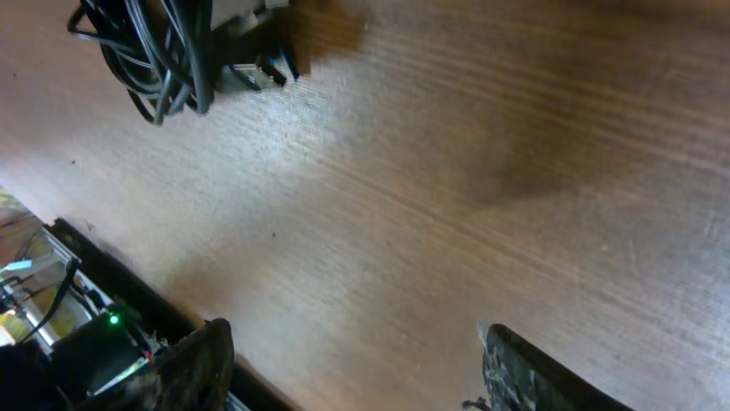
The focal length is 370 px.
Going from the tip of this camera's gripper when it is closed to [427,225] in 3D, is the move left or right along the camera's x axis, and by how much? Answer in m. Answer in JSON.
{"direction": "right", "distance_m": 0.023}

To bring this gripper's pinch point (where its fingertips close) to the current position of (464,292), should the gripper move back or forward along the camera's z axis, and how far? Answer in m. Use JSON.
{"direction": "forward", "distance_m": 0.041}

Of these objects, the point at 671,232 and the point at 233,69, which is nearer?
the point at 671,232

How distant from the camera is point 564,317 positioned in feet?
0.38

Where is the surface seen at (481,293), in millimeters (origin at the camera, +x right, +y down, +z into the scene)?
(43, 32, 131)

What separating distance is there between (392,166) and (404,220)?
0.02m

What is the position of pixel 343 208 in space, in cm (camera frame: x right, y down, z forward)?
(-0.7, 0.2, 15.2)

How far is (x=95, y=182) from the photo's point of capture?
1.069ft

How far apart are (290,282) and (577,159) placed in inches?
6.18

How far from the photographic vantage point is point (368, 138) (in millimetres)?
128

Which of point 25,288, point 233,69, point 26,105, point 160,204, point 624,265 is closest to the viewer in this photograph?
point 624,265

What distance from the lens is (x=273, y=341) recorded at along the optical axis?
260mm

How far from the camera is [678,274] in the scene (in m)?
0.09

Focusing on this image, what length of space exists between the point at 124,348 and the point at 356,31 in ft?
1.29

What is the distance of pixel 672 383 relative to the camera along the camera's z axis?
4.18 inches

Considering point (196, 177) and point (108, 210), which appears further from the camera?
point (108, 210)

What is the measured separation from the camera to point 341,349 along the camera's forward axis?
0.684ft

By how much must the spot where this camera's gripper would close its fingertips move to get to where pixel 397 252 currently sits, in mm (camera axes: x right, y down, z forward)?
(14, -16, 52)

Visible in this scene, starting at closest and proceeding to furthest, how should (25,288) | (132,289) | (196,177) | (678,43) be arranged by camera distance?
(678,43), (196,177), (132,289), (25,288)

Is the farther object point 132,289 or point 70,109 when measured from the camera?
point 132,289

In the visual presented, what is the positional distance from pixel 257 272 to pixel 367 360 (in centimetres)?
8.3

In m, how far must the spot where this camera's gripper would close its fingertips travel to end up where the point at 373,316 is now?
0.08

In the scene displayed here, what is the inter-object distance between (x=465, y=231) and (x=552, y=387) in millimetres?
65

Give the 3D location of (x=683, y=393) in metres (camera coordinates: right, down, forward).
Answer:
(0.092, 0.054, 0.106)

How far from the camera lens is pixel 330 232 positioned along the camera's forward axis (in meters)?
0.17

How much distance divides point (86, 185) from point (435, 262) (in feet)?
1.17

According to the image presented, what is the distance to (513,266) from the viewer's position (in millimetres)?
119
